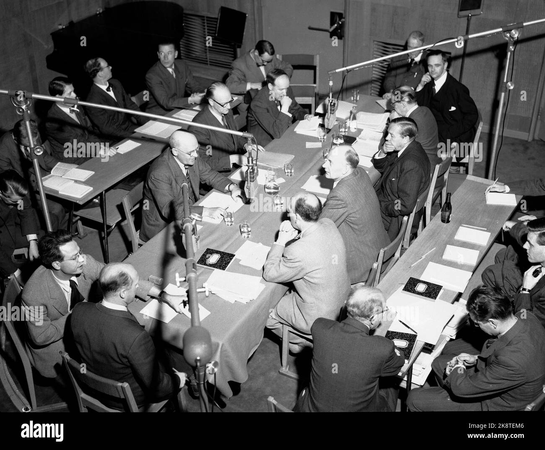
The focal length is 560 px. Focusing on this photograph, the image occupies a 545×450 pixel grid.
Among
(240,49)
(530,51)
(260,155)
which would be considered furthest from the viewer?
(240,49)

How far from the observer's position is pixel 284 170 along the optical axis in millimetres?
5586

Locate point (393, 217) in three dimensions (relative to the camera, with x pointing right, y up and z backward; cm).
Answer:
(115, 8, -527)

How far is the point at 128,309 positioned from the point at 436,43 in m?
3.87

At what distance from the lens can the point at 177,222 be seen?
4762 mm

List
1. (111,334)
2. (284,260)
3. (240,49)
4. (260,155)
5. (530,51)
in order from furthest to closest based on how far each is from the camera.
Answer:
(240,49)
(530,51)
(260,155)
(284,260)
(111,334)

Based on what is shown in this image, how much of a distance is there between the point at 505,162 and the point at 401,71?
1.86 m

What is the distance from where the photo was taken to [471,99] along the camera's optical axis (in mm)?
6453

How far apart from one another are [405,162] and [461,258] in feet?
3.73

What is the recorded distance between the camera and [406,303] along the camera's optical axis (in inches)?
156

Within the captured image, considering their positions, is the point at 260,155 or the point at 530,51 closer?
the point at 260,155

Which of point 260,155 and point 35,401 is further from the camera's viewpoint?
point 260,155

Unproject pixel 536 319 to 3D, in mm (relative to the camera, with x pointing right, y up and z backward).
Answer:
(1645, -588, -3471)

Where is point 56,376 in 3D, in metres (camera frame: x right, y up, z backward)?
(-1.59, -1.11, -4.09)

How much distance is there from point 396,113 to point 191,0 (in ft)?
15.1

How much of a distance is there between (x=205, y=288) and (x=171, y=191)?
1291 millimetres

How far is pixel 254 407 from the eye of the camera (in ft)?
14.1

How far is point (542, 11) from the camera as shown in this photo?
684 centimetres

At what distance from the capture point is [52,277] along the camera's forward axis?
13.0 feet

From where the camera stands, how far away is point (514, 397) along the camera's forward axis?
3.37 meters

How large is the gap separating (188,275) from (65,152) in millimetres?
4484

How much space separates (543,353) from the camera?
3.29 metres
